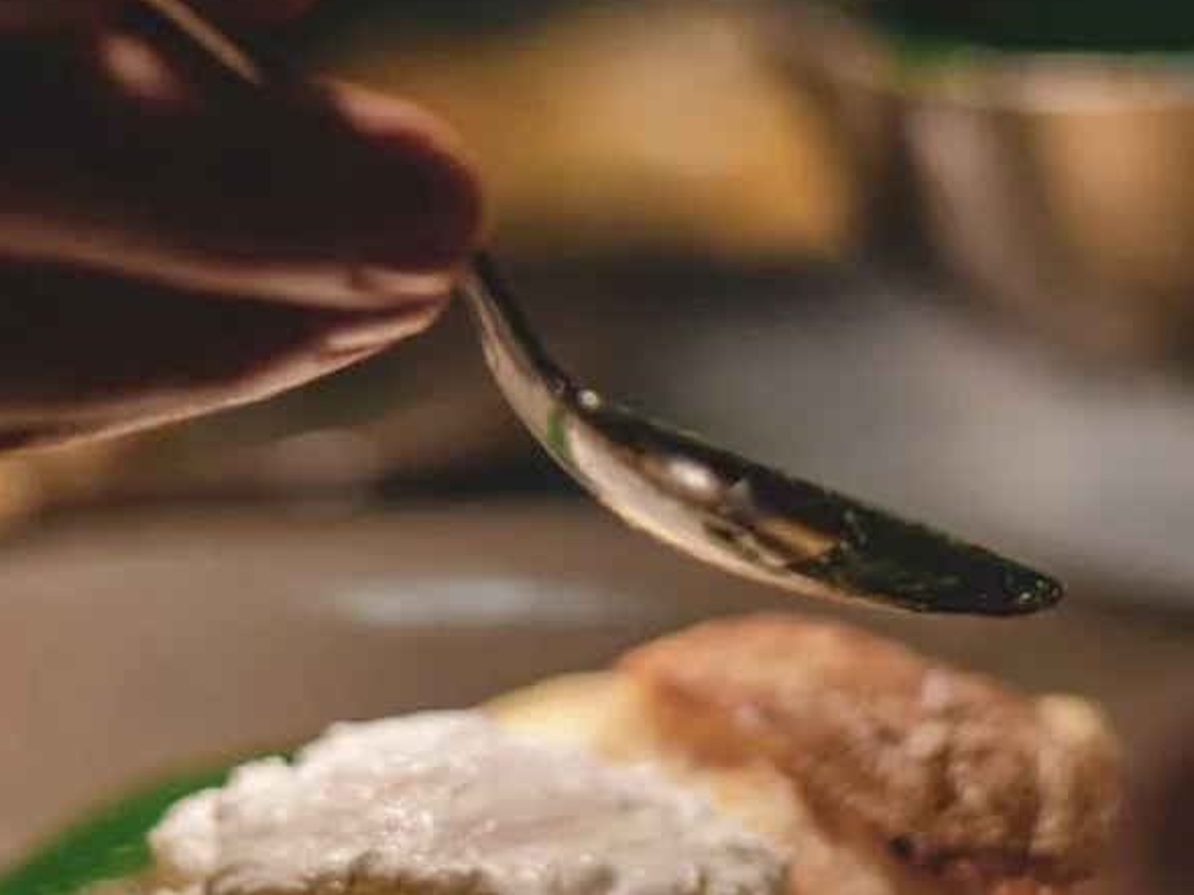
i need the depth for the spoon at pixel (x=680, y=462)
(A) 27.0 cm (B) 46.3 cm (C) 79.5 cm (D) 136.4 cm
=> (B)
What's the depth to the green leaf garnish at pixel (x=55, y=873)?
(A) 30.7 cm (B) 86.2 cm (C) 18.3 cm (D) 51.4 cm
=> (D)
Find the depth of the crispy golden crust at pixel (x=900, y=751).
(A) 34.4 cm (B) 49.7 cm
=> (B)
